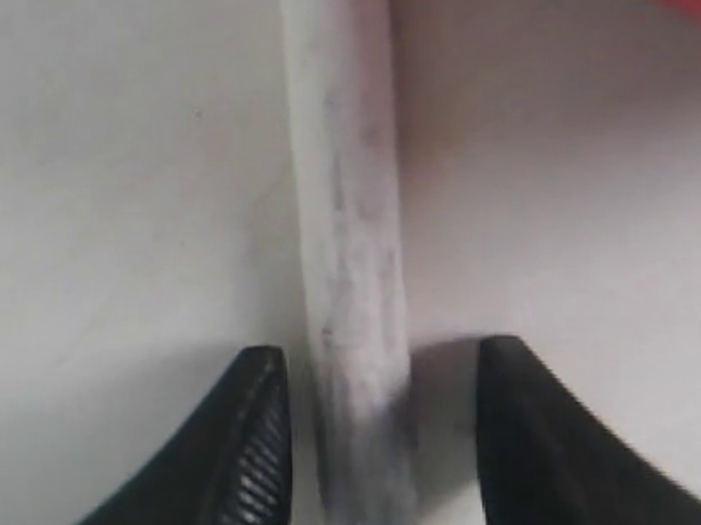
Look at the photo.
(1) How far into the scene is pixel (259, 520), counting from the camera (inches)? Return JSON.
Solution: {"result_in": 3.8}
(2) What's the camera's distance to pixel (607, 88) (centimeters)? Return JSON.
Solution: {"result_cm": 11.1}
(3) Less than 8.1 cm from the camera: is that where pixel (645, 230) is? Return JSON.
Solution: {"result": false}
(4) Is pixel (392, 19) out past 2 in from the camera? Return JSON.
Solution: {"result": true}
